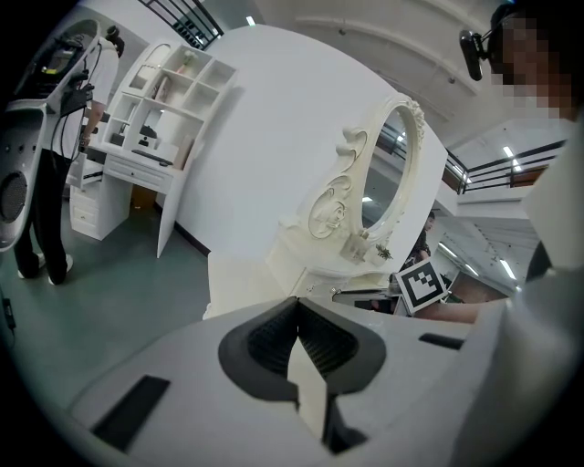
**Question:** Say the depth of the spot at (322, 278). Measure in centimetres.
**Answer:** The picture puts the spot at (322, 278) at a depth of 24.5 centimeters.

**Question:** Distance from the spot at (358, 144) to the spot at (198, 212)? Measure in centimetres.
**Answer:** The spot at (358, 144) lies at a distance from the spot at (198, 212) of about 159.6 centimeters.

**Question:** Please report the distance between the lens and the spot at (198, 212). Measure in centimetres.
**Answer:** In camera coordinates, the spot at (198, 212) has a depth of 133.6 centimeters.

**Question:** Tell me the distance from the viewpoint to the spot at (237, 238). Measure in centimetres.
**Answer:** The range from the camera to the spot at (237, 238) is 131.3 centimeters.

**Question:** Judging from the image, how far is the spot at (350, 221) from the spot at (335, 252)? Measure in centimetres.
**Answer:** The straight-line distance between the spot at (350, 221) and the spot at (335, 252) is 10.8 centimeters.

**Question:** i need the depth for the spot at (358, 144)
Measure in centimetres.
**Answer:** The estimated depth of the spot at (358, 144) from the camera is 30.1 centimeters.

